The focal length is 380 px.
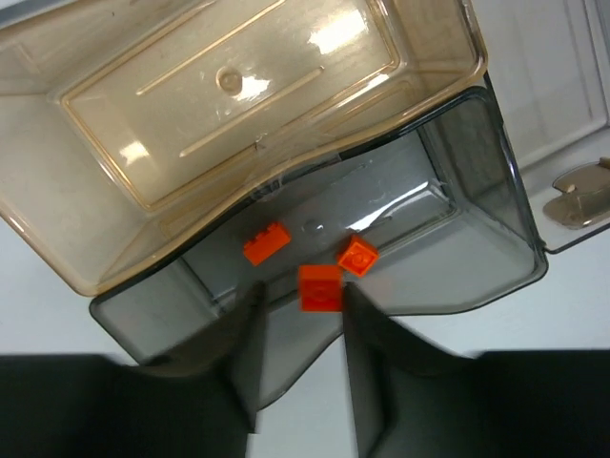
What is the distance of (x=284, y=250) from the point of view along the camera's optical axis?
203 millimetres

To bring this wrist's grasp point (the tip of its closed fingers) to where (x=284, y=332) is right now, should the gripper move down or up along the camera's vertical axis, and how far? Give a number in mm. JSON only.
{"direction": "down", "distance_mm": 30}

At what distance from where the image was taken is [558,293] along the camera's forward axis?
0.225m

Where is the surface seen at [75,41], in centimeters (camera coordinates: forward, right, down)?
(15.8, -10.0, -8.1)

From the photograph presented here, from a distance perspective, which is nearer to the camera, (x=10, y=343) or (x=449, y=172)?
(x=449, y=172)

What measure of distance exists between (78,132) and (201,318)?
109 millimetres

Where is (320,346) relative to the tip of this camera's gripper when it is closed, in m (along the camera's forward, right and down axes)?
(0.025, 0.007, 0.030)

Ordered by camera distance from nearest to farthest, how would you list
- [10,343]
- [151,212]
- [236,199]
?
[236,199] < [151,212] < [10,343]

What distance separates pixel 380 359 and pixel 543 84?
0.556ft

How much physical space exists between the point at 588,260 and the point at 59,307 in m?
0.306

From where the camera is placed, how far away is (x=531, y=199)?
0.188 meters

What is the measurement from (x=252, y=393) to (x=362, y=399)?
0.032m

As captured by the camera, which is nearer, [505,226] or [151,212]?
[505,226]

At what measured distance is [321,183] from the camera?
189 mm

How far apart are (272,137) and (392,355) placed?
0.129m

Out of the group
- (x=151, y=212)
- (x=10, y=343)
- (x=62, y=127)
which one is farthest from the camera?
(x=10, y=343)

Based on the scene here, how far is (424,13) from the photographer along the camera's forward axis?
0.430 ft

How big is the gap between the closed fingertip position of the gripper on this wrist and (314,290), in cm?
1.0

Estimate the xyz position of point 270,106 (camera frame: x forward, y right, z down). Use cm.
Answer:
(17.3, -1.8, -5.8)

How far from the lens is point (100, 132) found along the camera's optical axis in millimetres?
173

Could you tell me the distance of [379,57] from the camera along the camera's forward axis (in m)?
0.167

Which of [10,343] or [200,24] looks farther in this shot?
[10,343]

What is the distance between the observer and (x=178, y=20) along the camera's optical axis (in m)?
0.157

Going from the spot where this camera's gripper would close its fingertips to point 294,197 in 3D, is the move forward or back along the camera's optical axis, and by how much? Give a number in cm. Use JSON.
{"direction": "forward", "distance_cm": 4.3}

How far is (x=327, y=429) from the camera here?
259 mm

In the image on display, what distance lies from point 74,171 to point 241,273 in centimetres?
9.3

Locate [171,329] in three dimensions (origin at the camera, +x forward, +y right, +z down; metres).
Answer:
(0.170, -0.063, 0.045)
